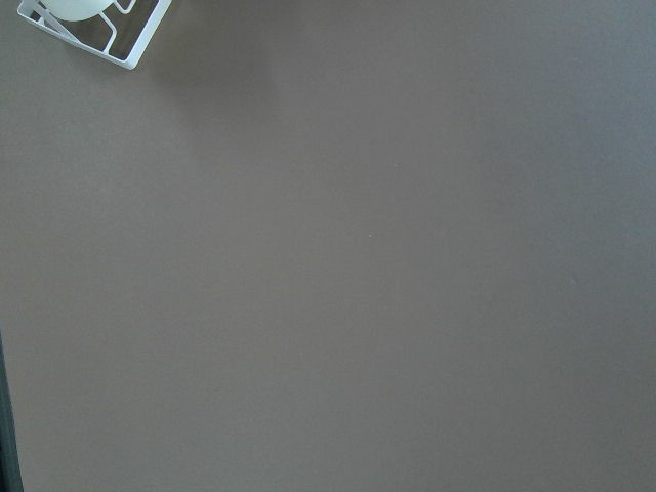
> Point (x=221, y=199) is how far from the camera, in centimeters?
About 42.2 cm
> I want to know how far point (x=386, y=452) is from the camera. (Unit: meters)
About 0.378 m
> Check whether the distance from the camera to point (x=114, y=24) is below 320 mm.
Nope
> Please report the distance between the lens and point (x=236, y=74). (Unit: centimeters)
About 43.6 cm
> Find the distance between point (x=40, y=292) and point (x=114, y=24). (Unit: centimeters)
About 25.6 cm
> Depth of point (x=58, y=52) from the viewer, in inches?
About 18.1 in
